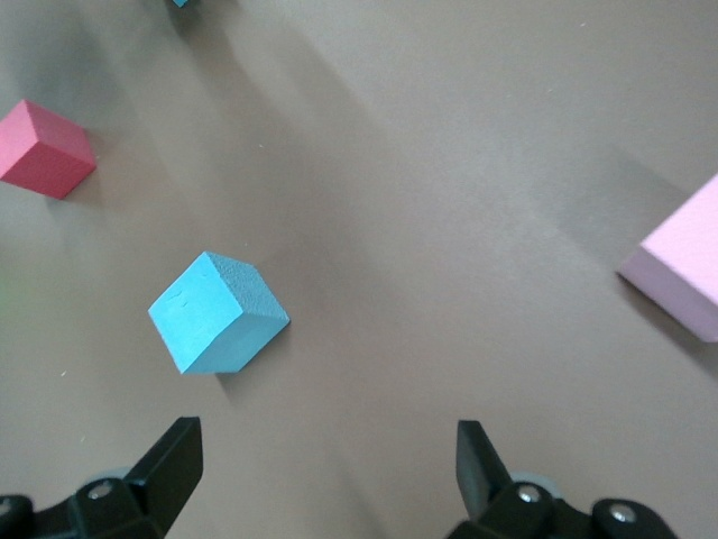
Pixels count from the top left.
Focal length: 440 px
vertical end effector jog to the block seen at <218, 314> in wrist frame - Up by 0.6 inches.
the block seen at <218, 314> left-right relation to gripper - Left.
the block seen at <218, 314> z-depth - 11.3 inches.
